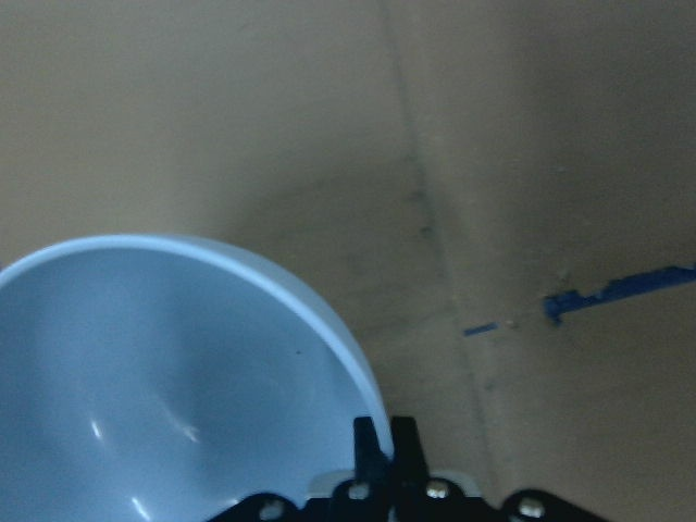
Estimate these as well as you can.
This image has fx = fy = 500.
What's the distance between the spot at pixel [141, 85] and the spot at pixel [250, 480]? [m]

0.196

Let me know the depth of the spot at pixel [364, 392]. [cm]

14.1

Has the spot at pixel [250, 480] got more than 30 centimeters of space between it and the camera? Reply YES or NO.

NO

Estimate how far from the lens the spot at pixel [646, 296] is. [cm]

24.5

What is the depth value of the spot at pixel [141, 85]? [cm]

25.5

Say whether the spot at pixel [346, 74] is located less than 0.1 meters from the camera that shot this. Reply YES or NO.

NO

